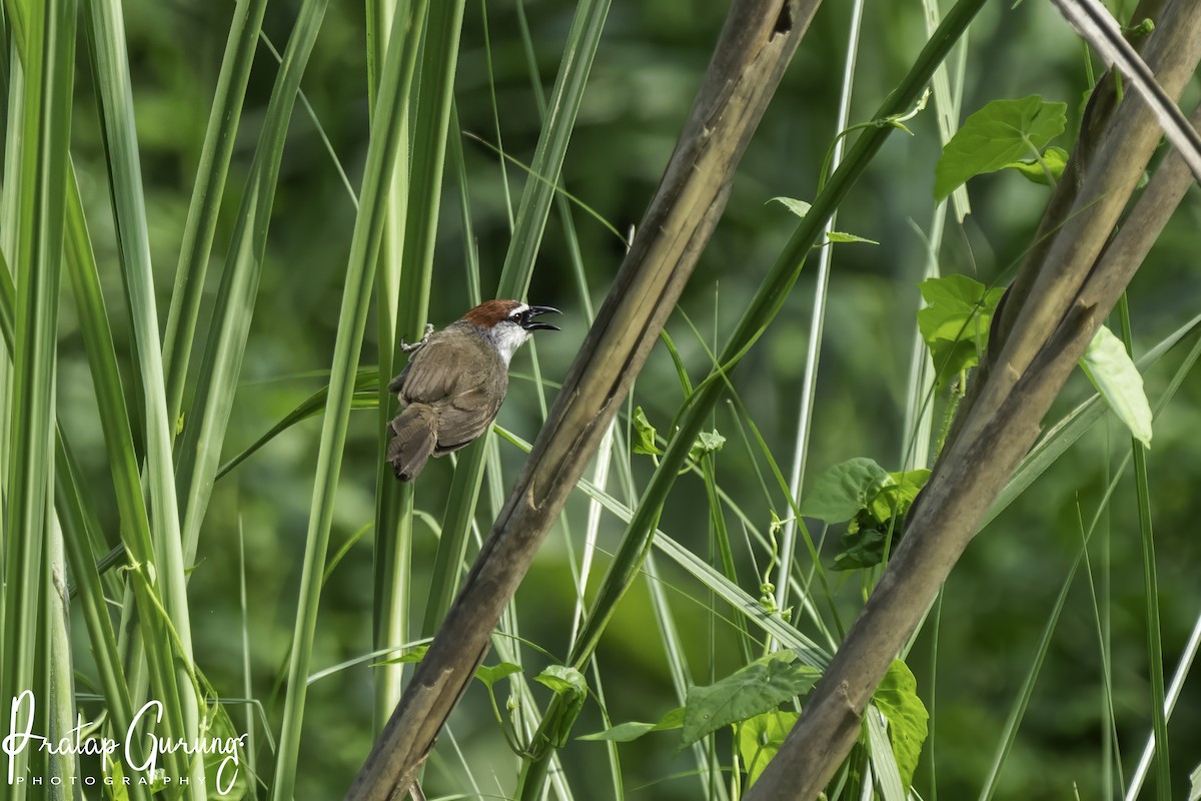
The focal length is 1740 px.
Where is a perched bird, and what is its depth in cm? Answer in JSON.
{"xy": [457, 382], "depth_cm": 85.2}
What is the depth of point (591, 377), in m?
0.563
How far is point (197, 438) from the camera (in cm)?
70.3
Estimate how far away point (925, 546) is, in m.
0.551
